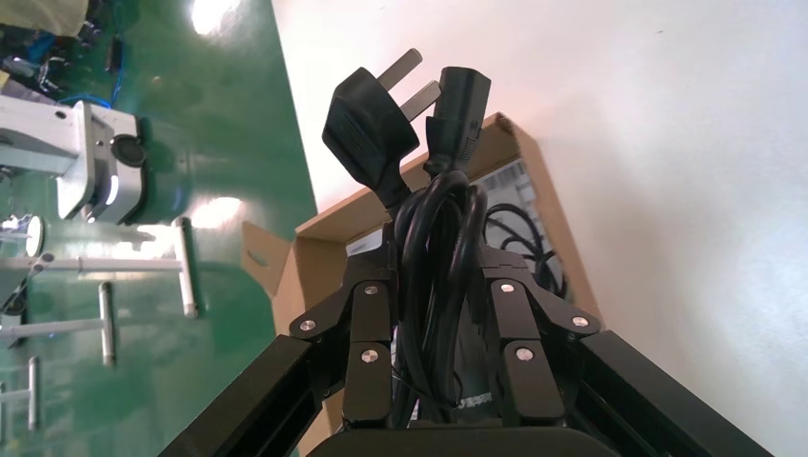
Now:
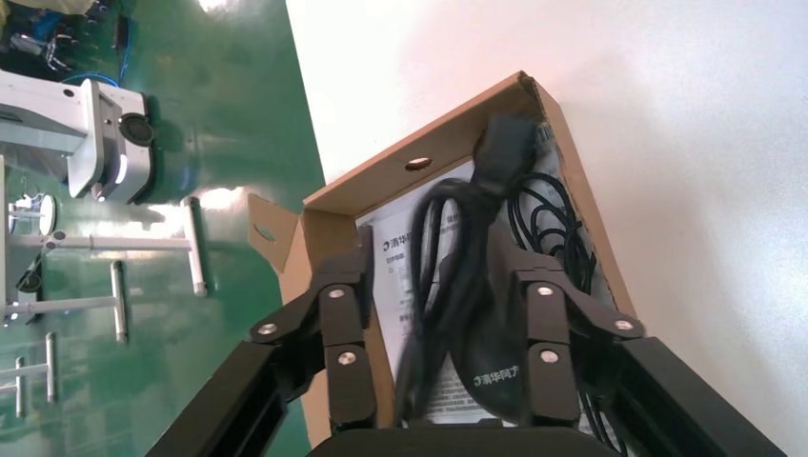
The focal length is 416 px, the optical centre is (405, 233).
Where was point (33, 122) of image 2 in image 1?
[24, 144]
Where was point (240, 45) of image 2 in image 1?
[233, 68]
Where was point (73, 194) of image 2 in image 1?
[62, 215]
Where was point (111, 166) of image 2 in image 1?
[102, 187]
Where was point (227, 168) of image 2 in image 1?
[219, 189]
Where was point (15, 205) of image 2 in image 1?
[2, 226]
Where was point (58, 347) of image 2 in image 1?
[42, 371]
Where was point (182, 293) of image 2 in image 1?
[172, 314]
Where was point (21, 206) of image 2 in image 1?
[8, 227]
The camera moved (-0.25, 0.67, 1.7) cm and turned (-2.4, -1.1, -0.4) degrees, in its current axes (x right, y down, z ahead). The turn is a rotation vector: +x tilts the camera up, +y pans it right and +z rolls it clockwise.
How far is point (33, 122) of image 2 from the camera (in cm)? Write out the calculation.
In image 1: (24, 144)
Lens distortion: small
With the camera's turn undone = (24, 144) rotated by (2.4, 1.1, 0.4) degrees = (35, 125)
Disparity in y = 125 - 122 = 3 px, too small to triangulate
Depth by eye ≈ 195.7 cm
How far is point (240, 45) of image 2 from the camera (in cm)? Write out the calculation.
In image 1: (233, 68)
Lens distortion: small
With the camera's turn undone = (233, 68) rotated by (2.4, 1.1, 0.4) degrees = (241, 48)
Disparity in y = 48 - 45 = 3 px, too small to triangulate
Depth by eye ≈ 194.6 cm
